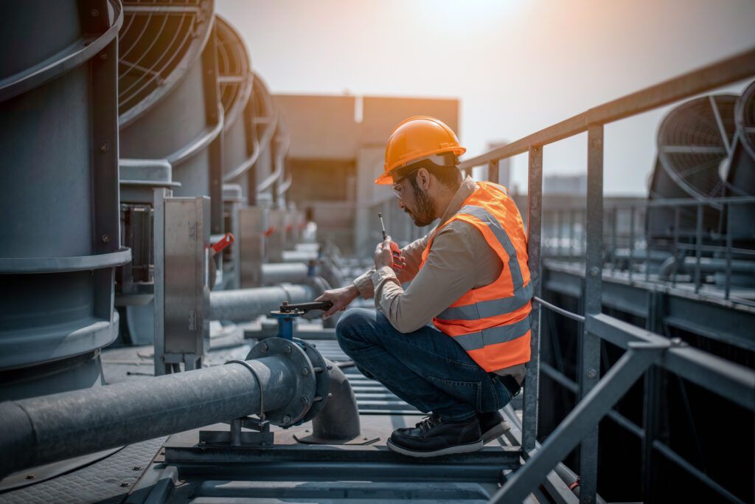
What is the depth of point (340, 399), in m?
2.707
